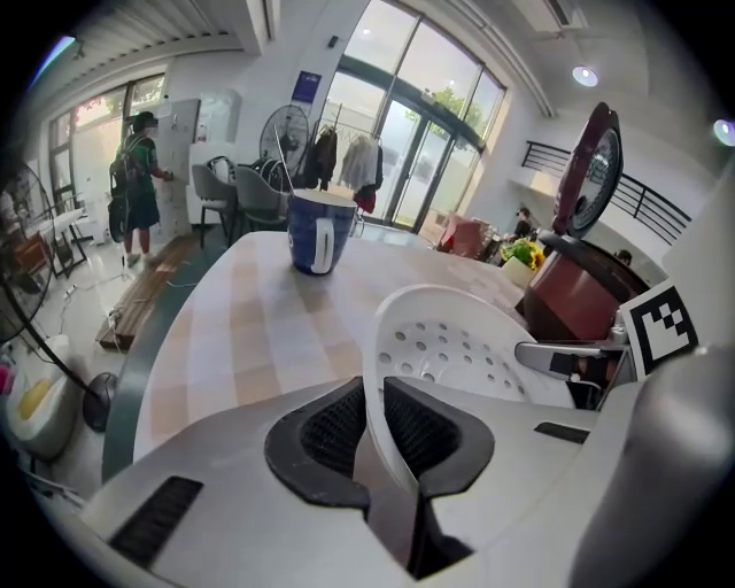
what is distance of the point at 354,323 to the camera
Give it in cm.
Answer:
17.5 centimeters
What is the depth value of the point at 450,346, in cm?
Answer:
14.4 centimeters
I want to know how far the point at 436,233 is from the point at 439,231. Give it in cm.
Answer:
6.8 centimeters
